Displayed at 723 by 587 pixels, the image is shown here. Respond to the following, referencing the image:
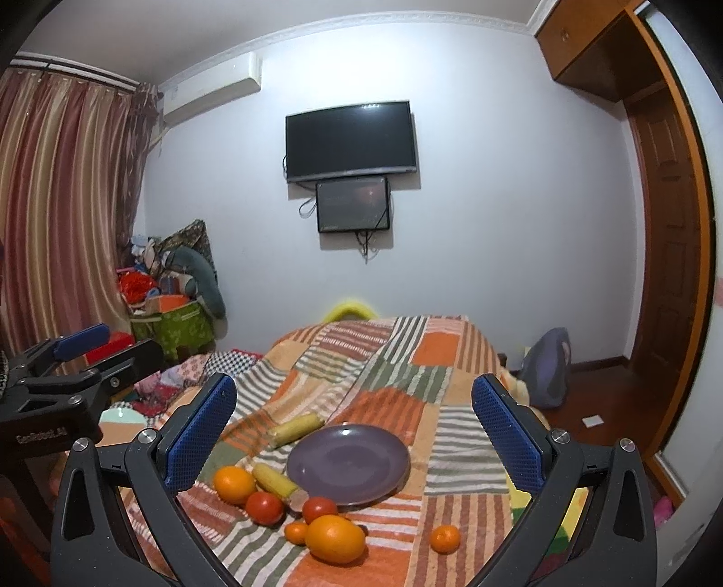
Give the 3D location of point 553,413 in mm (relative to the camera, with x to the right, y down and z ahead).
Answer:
(1123, 642, 1171)

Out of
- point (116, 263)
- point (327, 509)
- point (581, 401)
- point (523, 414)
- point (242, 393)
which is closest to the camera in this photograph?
point (523, 414)

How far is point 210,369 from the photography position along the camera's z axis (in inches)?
40.86

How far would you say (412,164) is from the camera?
133.0 cm

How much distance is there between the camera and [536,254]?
137.0 centimetres

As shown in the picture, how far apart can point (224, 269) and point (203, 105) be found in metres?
1.268

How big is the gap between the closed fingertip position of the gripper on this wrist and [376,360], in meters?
0.599

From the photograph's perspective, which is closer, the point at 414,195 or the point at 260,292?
the point at 414,195

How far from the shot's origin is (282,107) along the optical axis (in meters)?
1.418

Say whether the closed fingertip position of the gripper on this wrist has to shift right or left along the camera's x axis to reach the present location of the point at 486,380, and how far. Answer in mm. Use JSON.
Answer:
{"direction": "right", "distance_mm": 55}

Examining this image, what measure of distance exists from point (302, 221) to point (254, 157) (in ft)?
1.808

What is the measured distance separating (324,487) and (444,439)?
22.2cm

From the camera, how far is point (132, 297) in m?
1.381

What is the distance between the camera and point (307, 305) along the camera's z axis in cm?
167.3

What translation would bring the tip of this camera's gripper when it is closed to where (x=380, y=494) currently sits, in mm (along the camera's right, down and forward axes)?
(35, 226, 179)

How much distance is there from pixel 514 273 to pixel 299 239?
4.187ft

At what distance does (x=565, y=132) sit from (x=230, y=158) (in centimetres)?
219.5

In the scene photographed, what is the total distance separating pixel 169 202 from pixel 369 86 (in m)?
1.625

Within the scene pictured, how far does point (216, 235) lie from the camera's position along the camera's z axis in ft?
5.496

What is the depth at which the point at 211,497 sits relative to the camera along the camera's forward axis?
0.286 metres

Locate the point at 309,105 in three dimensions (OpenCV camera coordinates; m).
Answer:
(-0.270, -1.183, 1.394)

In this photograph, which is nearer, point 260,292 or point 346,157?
point 346,157

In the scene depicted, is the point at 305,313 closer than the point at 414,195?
No

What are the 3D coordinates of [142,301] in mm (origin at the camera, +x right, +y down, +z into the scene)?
(-1347, 15, 1407)

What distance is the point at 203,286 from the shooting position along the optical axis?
5.279 feet

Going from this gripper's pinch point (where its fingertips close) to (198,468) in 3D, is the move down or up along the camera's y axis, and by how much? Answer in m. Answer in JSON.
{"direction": "down", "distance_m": 0.021}

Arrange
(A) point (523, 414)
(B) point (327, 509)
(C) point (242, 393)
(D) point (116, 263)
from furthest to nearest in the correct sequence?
(D) point (116, 263) → (C) point (242, 393) → (B) point (327, 509) → (A) point (523, 414)
